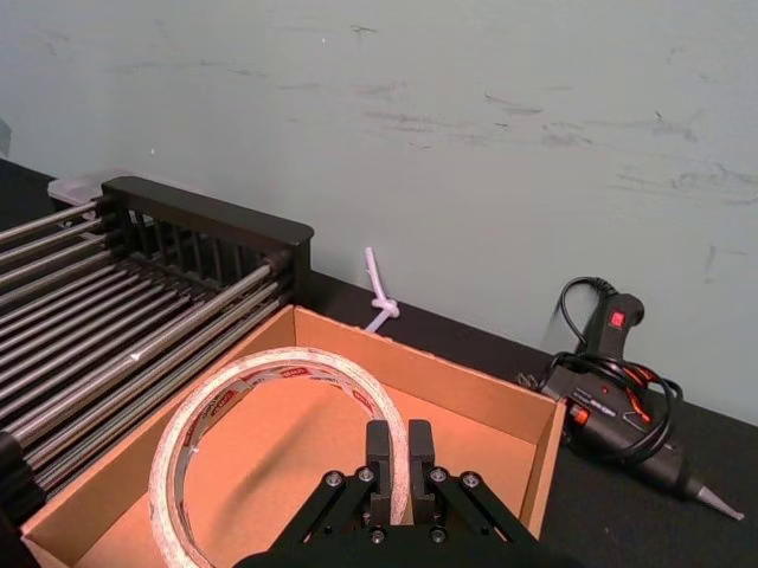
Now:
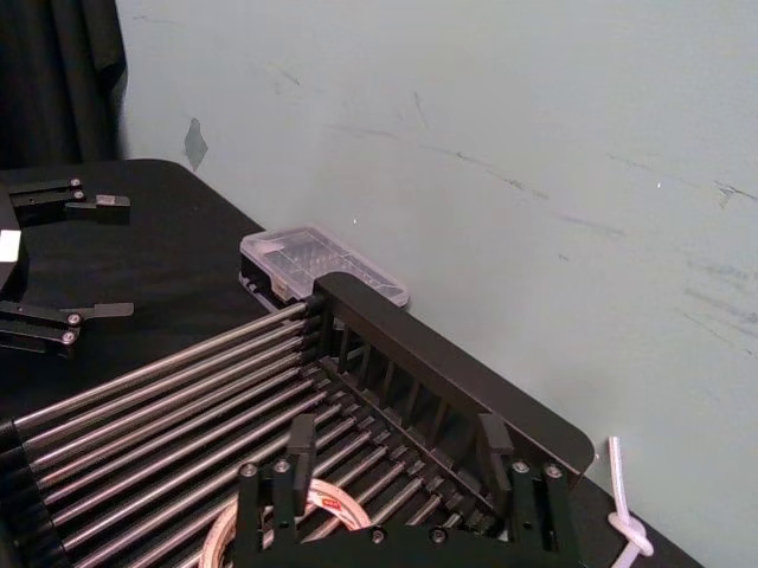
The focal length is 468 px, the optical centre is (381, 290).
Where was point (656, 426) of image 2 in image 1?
[386, 226]
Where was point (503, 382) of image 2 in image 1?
[253, 211]
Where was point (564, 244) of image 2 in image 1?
[289, 109]
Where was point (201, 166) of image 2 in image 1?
[11, 148]
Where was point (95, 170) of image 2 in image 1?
out of view
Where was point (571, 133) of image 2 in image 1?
[263, 18]
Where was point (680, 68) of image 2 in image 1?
out of view
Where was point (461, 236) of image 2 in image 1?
[226, 131]
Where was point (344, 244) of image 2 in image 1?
[150, 175]
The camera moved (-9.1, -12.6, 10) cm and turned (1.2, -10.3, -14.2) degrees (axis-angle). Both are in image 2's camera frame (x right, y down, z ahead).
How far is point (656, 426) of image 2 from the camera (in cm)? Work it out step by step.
In image 1: (386, 226)
Lens distortion: small
With the camera's turn undone = (386, 226) rotated by (-1.2, 10.3, 14.2) degrees = (485, 248)
Parallax in y = 248 - 426 = -178 px
Pixels from centre = 248 - 290 = -42 px
Depth = (focal length * move down - pixels from centre * move ahead) / parallax = (468 * (-12.6) - (-42) * 10) / (-178) = (-5896.8 - (-420)) / (-178) = -5476.8 / (-178) = 30.8 cm
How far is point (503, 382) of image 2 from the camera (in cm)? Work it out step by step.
In image 1: (253, 211)
Lens distortion: small
With the camera's turn undone = (253, 211) rotated by (-1.2, 10.3, 14.2) degrees = (361, 205)
Parallax in y = 205 - 382 = -177 px
Pixels from centre = 205 - 290 = -85 px
Depth = (focal length * move down - pixels from centre * move ahead) / parallax = (468 * (-12.6) - (-85) * 10) / (-177) = (-5896.8 - (-850)) / (-177) = -5046.8 / (-177) = 28.5 cm
